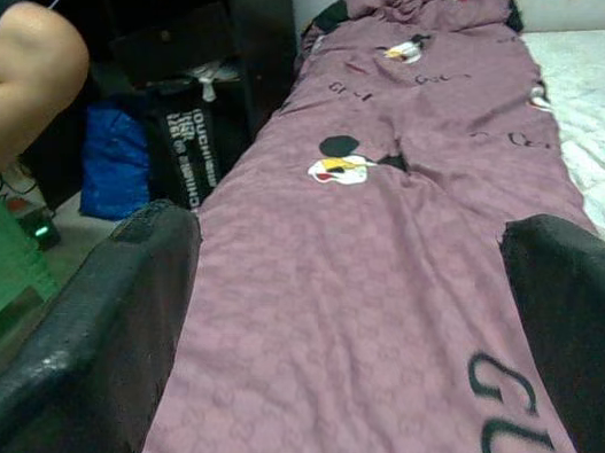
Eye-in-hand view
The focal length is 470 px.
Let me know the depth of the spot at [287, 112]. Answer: 78.8 cm from the camera.
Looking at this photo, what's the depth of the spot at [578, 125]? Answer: The spot at [578, 125] sits about 67.0 cm away.
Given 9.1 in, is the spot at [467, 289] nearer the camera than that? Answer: No
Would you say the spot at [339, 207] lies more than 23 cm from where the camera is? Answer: Yes
